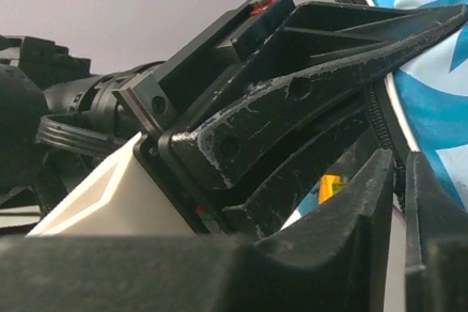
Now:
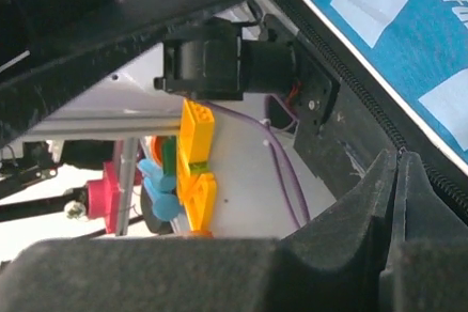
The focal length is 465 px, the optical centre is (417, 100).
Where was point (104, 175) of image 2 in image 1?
hidden
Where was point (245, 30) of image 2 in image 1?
hidden
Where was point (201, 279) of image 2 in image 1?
on the gripper
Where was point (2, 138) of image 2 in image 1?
moved
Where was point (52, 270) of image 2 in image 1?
on the gripper
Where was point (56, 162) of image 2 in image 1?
hidden
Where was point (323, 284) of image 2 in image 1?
on the gripper
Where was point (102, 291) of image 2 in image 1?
on the gripper
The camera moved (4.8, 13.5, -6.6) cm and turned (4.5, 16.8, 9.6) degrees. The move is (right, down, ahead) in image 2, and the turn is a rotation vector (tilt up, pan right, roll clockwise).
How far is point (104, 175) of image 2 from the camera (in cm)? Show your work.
In image 1: hidden, so can't triangulate
Depth ≈ 127.4 cm
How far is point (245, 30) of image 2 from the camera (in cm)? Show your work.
In image 1: hidden, so can't triangulate
Depth ≈ 63.3 cm
